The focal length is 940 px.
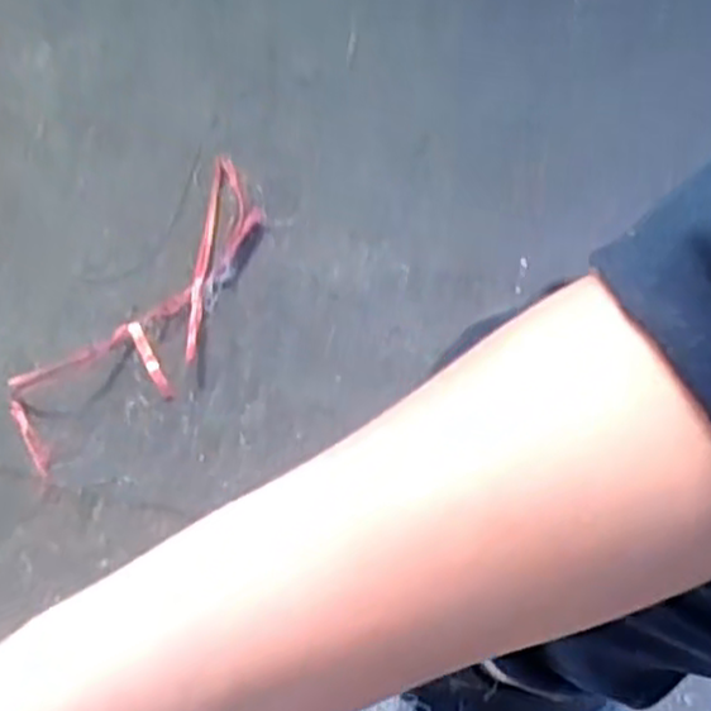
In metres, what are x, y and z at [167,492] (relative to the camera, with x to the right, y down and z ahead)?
(-0.162, 0.119, 0.814)

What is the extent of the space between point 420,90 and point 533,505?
95.8 cm

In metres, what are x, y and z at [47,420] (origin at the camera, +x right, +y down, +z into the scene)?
(-0.274, 0.059, 0.853)

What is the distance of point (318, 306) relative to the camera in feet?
2.916

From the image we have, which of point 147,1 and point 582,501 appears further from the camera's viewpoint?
point 147,1

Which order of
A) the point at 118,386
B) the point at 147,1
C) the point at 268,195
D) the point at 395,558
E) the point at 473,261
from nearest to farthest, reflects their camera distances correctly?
the point at 395,558 < the point at 118,386 < the point at 268,195 < the point at 473,261 < the point at 147,1

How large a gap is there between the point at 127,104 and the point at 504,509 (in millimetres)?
967

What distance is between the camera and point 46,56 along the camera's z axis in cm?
110.2

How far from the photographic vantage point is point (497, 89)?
1.095 meters

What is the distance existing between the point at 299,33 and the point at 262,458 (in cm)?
53.9

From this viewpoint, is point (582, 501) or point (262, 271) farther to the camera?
point (262, 271)

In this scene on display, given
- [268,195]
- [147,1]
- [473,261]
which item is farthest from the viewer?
[147,1]

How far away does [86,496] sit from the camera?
0.817m

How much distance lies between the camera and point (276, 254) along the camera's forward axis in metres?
0.922

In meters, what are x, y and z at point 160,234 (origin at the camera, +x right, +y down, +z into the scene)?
(-0.187, -0.115, 0.930)

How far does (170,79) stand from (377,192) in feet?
0.920

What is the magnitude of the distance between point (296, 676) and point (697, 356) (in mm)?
125

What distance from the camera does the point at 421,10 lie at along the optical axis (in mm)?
1101

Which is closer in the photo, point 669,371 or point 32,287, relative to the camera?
point 669,371

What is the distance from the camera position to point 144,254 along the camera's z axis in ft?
3.044

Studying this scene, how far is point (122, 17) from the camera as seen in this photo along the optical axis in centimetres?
111.9

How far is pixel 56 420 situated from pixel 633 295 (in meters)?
0.705

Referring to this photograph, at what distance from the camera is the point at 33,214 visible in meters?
0.957
